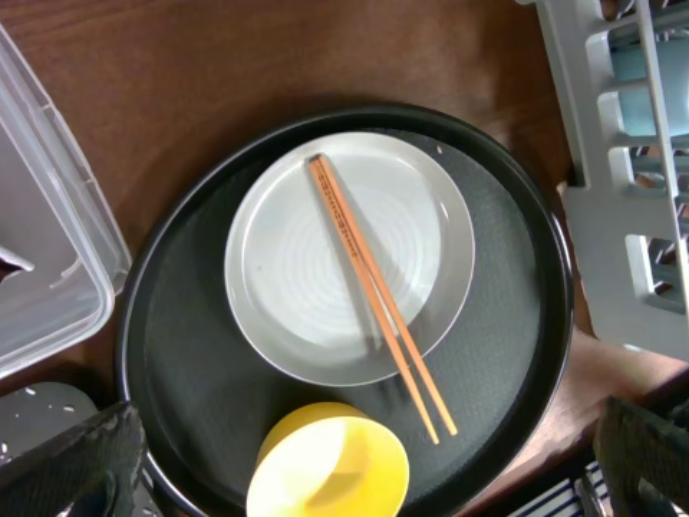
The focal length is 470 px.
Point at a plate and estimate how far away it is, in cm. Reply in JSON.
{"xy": [297, 302], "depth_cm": 34.6}
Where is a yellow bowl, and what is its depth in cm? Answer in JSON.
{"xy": [333, 460], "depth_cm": 38.6}
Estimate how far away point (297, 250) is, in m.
0.338
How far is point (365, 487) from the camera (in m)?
0.389
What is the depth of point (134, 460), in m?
0.093
